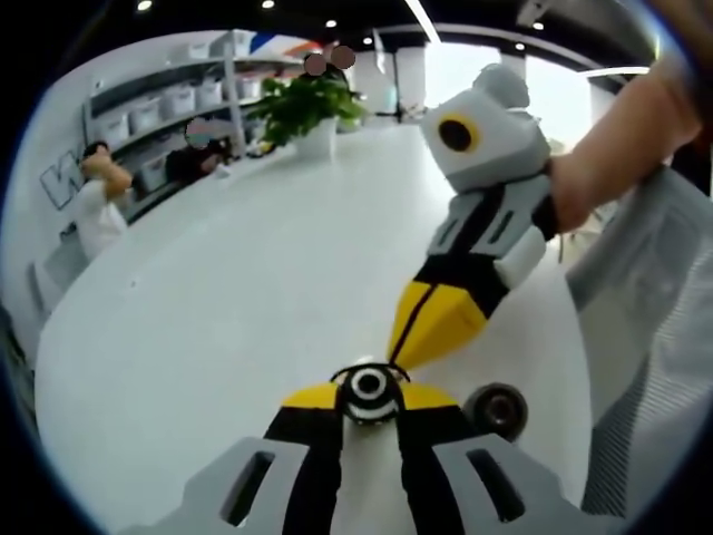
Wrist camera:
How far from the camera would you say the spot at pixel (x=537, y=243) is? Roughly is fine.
The camera is 4in from the spot at pixel (x=537, y=243).
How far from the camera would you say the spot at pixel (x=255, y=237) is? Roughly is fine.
The camera is 12in from the spot at pixel (x=255, y=237).
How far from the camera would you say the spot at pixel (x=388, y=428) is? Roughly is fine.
The camera is 5in from the spot at pixel (x=388, y=428).
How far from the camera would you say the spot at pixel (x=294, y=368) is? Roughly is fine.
The camera is 6in from the spot at pixel (x=294, y=368).
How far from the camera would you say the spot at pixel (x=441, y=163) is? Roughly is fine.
The camera is 6in from the spot at pixel (x=441, y=163).
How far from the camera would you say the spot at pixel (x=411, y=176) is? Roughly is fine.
The camera is 18in from the spot at pixel (x=411, y=176).
